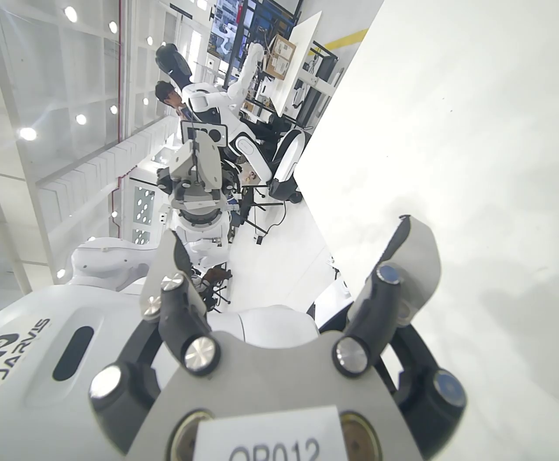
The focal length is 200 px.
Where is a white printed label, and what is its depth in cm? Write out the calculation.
Position in the image: (309, 434)
Endpoints: (197, 433), (342, 433)
Size in the image = 342 - 197 = 145 px
Real size ≈ 3.3 cm
Depth = focal length × real size / size in the image = 200 × 3.3 / 145 = 4.6 cm
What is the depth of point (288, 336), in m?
0.45
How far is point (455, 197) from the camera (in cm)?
22.2
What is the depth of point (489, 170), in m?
0.20
